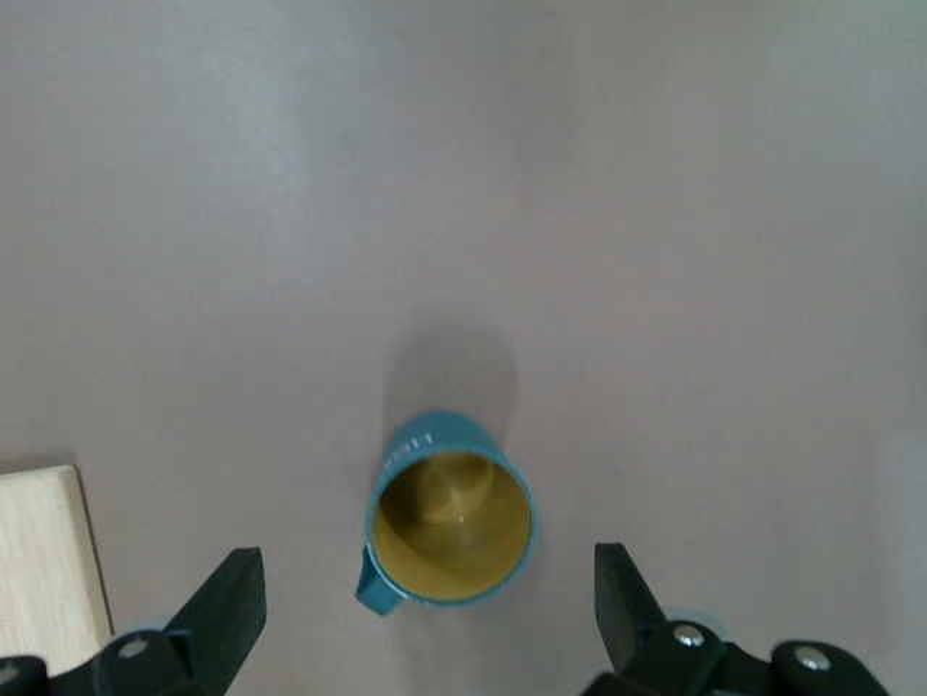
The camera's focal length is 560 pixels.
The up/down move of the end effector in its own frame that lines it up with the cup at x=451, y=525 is 7.2 centimeters down.
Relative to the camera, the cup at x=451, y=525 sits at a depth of 35.2 centimeters.
